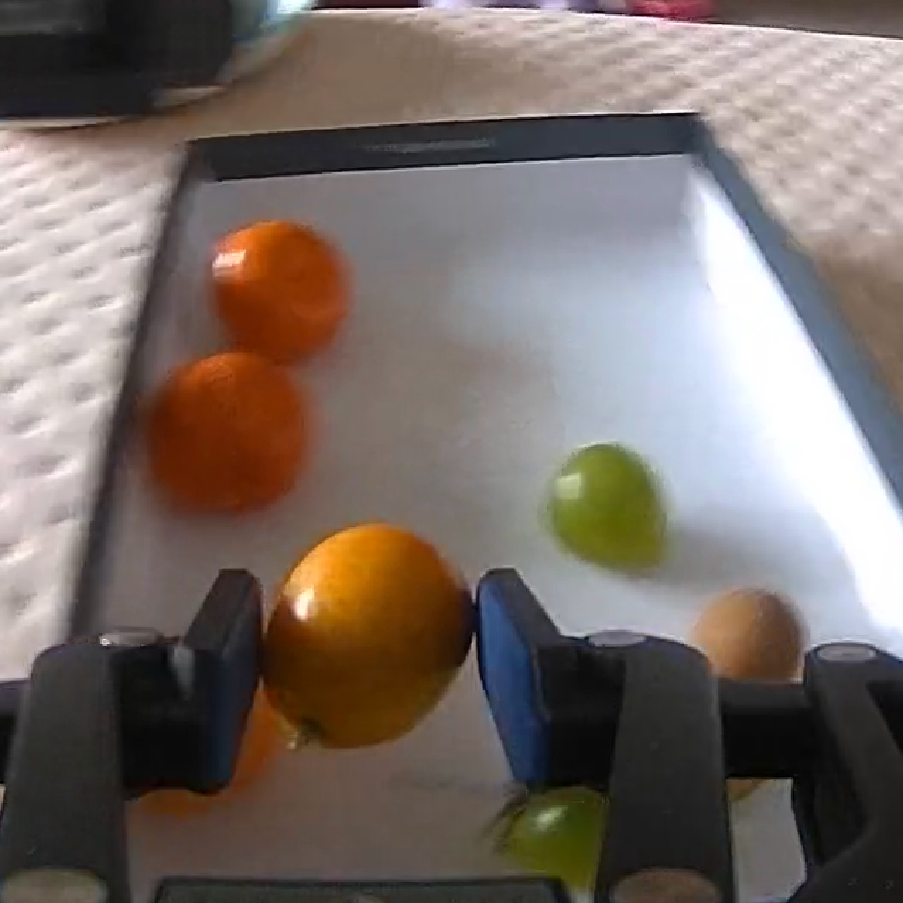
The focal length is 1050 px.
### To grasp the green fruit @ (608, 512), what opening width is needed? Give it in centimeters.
2.6cm.

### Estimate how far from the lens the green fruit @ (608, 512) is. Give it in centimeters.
22.5cm.

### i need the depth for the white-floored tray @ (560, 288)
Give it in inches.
12.8in.

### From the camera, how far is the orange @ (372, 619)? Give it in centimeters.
12.6cm.

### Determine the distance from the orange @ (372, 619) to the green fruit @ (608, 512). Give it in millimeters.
113mm.

